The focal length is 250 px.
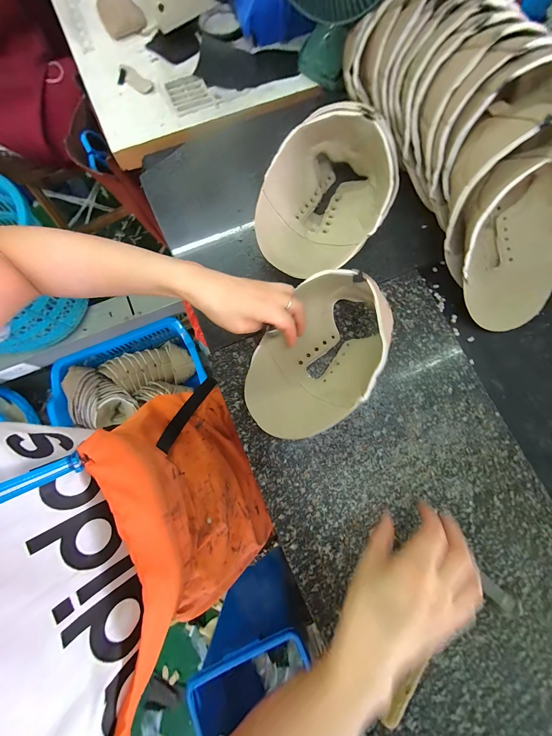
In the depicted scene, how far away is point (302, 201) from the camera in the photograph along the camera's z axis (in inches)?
14.68

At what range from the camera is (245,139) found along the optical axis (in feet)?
1.42

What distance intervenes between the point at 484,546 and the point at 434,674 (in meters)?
0.16

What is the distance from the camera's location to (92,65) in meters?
0.47

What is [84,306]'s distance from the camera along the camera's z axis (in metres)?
0.85

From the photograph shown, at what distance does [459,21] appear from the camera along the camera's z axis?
28.3cm

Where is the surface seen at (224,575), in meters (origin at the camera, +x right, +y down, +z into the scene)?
(-0.078, 0.314, 0.384)

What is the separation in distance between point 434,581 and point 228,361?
31.5 centimetres

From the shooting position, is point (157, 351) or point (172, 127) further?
point (157, 351)

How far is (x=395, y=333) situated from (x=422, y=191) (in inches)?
8.45

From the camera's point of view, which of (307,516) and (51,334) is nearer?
(307,516)

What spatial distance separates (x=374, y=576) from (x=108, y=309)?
3.356ft

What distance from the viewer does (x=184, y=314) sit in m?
1.14

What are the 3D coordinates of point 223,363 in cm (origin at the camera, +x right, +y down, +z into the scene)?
(-7.5, -0.6, 36.3)

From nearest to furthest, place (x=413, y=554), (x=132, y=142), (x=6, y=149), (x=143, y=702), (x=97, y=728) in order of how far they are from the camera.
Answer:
(x=97, y=728) → (x=413, y=554) → (x=132, y=142) → (x=6, y=149) → (x=143, y=702)

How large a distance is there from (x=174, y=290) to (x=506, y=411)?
0.48 metres

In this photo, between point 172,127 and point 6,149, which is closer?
point 172,127

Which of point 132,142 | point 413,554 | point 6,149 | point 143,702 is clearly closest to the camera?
point 413,554

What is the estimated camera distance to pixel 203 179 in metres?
0.43

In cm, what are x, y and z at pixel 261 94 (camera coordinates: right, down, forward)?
(-2.7, -50.9, 47.3)

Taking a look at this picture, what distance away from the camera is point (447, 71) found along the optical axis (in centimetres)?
29.3

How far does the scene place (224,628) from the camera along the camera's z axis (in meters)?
0.69

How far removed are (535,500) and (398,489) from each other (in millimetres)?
180
